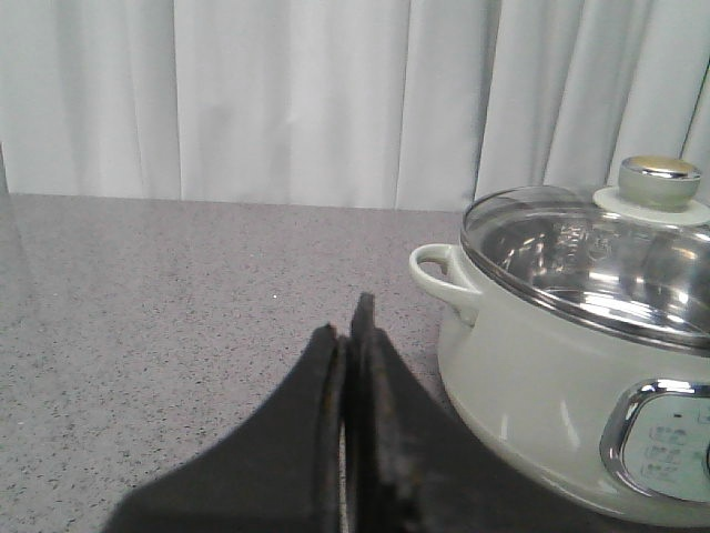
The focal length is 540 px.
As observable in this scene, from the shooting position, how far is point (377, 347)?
10.7 centimetres

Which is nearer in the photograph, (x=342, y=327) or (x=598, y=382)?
(x=598, y=382)

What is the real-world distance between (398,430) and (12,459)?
38.2 centimetres

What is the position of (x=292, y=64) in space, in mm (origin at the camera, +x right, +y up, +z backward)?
(-88, 244, -753)

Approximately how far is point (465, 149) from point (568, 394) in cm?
54.1

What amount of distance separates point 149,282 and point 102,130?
12.48 inches

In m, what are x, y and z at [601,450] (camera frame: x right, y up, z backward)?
(0.133, -0.113, -0.297)

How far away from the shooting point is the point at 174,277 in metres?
0.598

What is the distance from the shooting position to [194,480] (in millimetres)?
60

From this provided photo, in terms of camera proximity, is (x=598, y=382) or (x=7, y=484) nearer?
(x=598, y=382)

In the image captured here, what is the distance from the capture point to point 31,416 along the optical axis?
1.295 ft

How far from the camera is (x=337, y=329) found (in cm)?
51.5

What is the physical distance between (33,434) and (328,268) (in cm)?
33.4

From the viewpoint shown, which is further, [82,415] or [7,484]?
[82,415]

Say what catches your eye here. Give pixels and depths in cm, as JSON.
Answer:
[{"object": "knob", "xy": [660, 181], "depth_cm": 33.3}]

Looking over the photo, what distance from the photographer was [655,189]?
336 millimetres

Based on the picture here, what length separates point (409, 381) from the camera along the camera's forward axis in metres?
0.094

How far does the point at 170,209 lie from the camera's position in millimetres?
786
